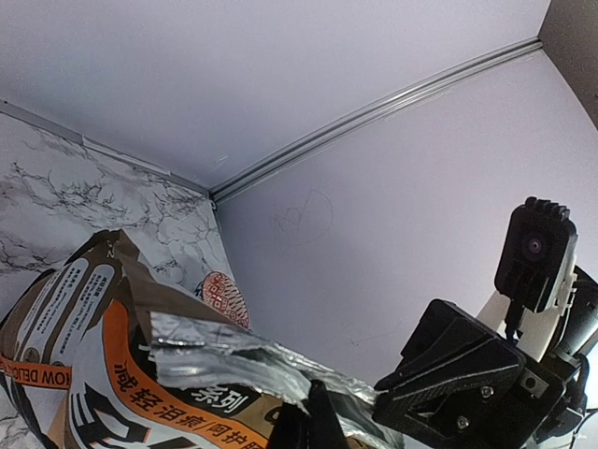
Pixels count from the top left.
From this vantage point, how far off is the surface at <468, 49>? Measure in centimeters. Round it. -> Estimated at 58cm.
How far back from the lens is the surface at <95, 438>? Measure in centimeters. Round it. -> 9cm or so.
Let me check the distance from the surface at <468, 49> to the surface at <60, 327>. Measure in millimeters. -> Close to 831mm.
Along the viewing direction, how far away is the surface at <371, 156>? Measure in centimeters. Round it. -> Depth: 69cm.
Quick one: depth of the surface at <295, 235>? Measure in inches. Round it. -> 28in, roughly.
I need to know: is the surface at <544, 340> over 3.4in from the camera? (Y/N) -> Y
